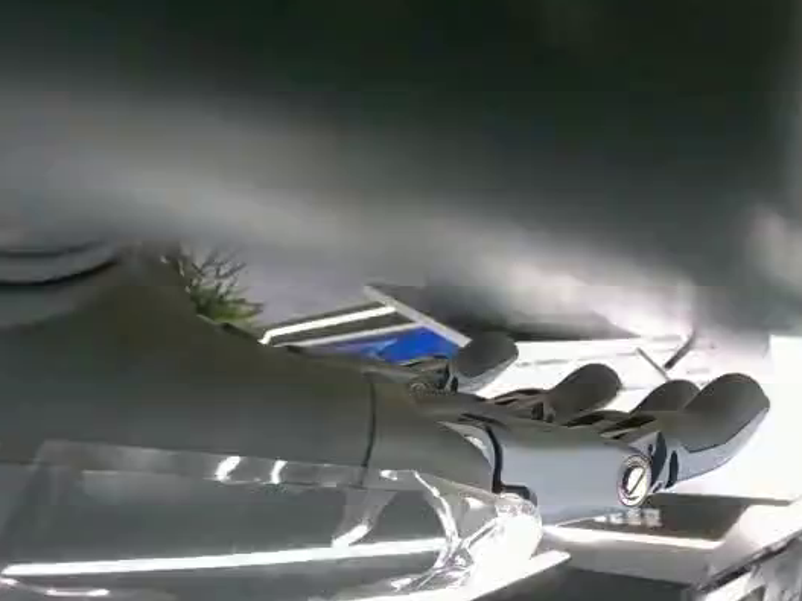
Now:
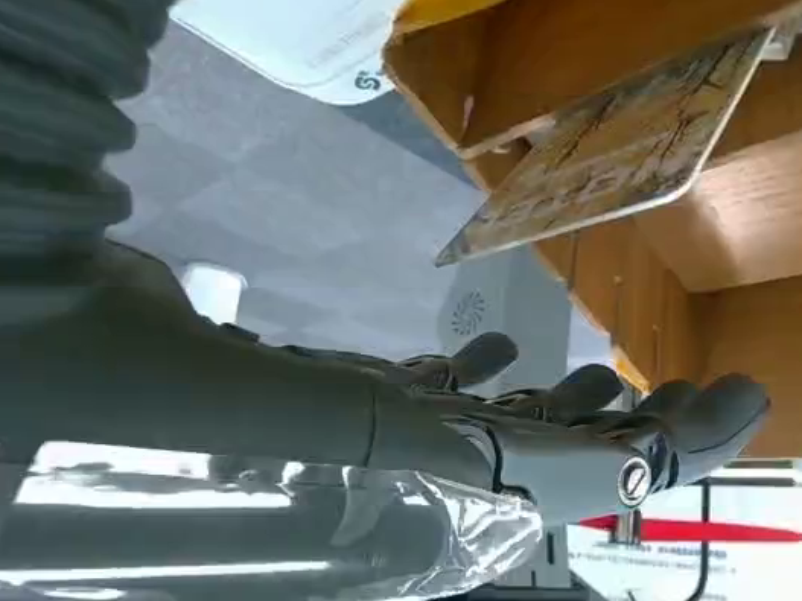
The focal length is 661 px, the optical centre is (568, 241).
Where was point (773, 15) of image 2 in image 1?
out of view
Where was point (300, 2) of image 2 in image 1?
out of view
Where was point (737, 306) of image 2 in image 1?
out of view
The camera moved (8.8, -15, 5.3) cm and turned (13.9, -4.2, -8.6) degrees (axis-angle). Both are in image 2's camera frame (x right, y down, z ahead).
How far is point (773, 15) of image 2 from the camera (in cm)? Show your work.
Same point in image 1: out of view, so can't triangulate
Depth ~ 12.0 cm
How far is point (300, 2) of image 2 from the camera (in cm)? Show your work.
Same point in image 1: out of view, so can't triangulate
Depth ~ 19.8 cm
